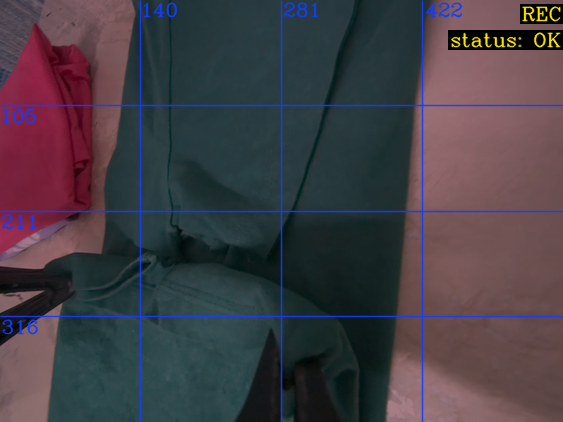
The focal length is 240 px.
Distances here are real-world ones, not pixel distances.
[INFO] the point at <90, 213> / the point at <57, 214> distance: 1.1 inches
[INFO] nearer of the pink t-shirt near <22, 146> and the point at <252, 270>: the point at <252, 270>
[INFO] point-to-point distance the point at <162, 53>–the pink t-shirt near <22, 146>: 8.2 inches
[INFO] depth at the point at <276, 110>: 5.9 inches
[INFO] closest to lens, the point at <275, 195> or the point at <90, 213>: the point at <275, 195>
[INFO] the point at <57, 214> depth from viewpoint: 10.0 inches
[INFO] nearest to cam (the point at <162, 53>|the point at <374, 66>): the point at <374, 66>
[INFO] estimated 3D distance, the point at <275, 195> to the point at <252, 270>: 1.7 inches
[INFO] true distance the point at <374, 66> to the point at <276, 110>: 2.4 inches
